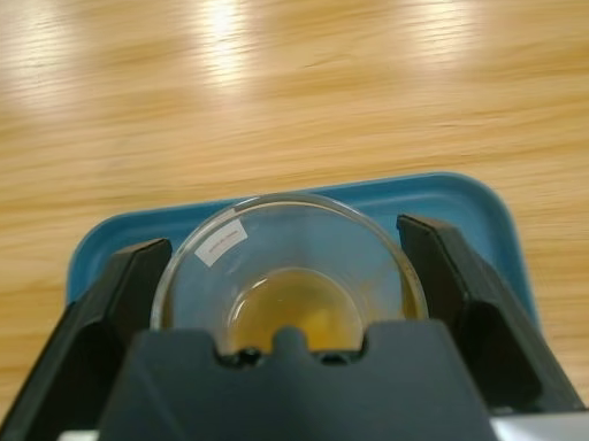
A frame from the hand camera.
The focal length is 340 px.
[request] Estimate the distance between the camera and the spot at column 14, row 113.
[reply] ~0.240 m
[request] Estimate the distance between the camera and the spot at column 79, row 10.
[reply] ~0.265 m
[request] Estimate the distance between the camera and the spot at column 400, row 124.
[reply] ~0.212 m
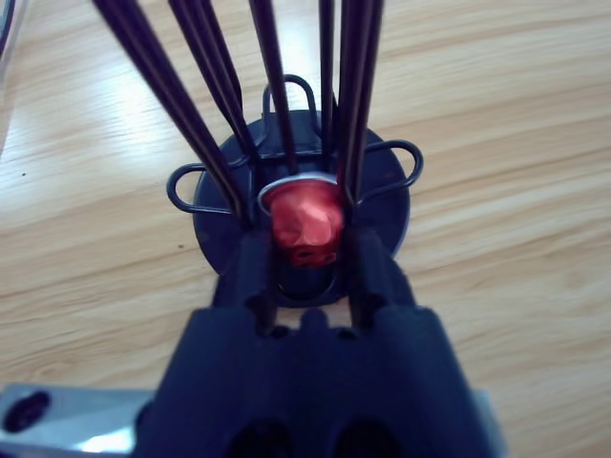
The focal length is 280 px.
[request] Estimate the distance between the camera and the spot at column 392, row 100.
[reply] ~0.171 m
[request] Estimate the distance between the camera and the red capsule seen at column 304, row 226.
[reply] ~0.096 m
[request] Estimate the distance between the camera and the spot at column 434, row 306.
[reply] ~0.132 m
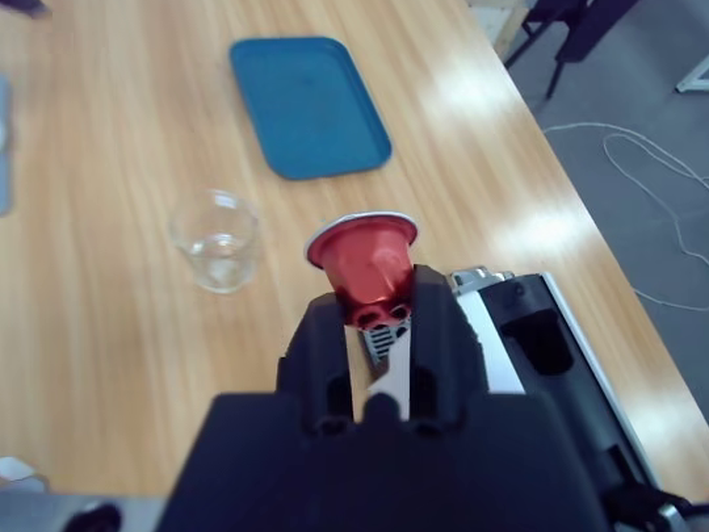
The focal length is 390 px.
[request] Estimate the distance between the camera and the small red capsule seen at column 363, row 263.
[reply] ~0.108 m
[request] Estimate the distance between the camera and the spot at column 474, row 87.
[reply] ~0.652 m
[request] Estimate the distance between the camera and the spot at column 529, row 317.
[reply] ~0.216 m
